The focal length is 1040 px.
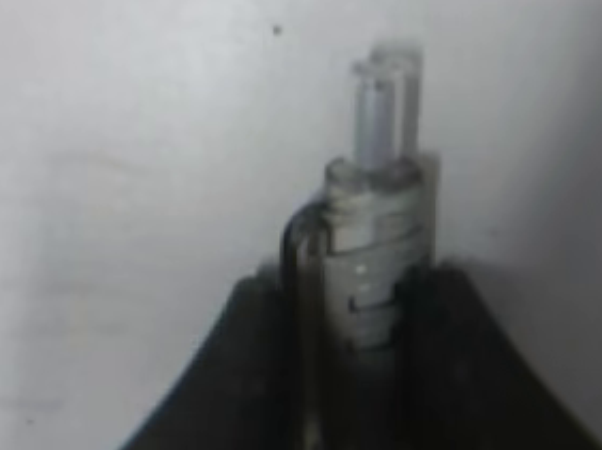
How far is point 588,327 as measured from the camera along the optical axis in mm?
109

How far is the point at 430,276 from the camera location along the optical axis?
112 mm

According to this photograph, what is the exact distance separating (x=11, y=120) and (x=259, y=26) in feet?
0.090

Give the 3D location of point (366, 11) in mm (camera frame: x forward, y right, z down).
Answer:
(98, 6, -20)

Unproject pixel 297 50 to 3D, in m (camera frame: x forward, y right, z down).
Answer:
(0.100, 0.000, -0.017)

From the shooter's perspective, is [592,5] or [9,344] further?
[9,344]

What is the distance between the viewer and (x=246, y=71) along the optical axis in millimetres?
102

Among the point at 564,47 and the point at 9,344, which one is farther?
the point at 9,344

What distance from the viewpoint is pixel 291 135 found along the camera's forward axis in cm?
10.4

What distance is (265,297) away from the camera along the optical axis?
0.360 ft

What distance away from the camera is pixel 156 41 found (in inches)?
4.00

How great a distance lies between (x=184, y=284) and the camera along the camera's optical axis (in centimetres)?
11.2

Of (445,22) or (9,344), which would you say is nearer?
(445,22)

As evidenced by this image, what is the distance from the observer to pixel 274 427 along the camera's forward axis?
9.4cm

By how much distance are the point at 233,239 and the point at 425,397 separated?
0.025m

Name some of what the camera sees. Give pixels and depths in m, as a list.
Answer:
- white pen [381,225]: 0.103 m

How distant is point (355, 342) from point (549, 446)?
2.8 cm

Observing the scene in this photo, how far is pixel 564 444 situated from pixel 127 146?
51 millimetres
